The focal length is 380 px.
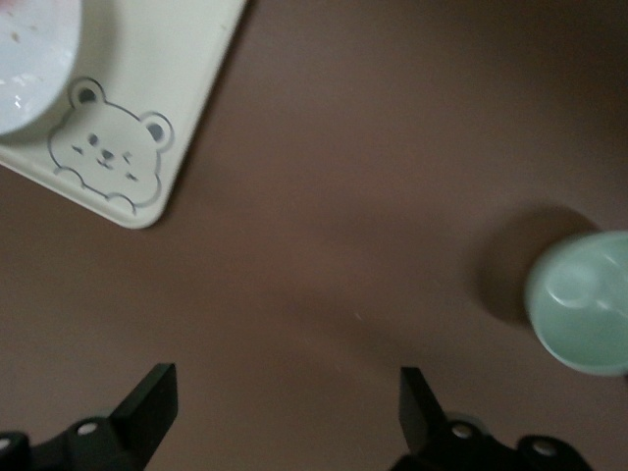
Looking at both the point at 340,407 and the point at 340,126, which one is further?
the point at 340,407

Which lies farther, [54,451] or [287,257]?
[287,257]

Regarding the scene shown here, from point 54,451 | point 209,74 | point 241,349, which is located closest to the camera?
point 54,451

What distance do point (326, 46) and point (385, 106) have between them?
0.072 metres

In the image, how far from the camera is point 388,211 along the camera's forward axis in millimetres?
352

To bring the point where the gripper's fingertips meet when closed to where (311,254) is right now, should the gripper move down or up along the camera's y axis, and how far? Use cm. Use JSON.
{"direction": "up", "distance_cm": 4.3}

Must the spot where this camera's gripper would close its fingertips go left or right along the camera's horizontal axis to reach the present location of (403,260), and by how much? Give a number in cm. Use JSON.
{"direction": "right", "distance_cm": 9.4}

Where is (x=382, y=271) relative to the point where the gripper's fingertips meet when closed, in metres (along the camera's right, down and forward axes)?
(0.074, -0.027, 0.203)

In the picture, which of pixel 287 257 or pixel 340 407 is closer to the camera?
pixel 287 257

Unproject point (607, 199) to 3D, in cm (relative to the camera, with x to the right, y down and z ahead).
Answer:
(25.6, -3.3, 33.1)

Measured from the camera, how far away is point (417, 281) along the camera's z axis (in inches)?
14.40

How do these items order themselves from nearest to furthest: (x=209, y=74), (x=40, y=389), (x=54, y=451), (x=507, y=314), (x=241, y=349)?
(x=54, y=451) → (x=209, y=74) → (x=507, y=314) → (x=241, y=349) → (x=40, y=389)

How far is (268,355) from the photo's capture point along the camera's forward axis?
0.401 metres

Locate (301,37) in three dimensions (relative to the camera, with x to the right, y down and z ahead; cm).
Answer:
(-1.3, -17.1, 32.4)

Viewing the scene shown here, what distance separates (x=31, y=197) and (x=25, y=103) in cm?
9.1

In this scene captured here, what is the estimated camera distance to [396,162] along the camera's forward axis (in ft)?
1.119

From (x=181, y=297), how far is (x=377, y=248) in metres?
0.208

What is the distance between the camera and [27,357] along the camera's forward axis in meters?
0.428

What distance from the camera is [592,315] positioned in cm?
34.4

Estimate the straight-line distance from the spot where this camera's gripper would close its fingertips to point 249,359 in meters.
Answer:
0.257

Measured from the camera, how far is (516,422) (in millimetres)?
394

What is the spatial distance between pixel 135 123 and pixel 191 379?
273mm

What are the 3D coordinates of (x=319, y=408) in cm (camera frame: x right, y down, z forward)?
(0.3, 18.6, 41.1)

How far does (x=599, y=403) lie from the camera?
38.0 cm

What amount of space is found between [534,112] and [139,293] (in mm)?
414

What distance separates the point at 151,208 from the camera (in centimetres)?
37.0

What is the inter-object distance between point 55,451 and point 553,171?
0.378 m
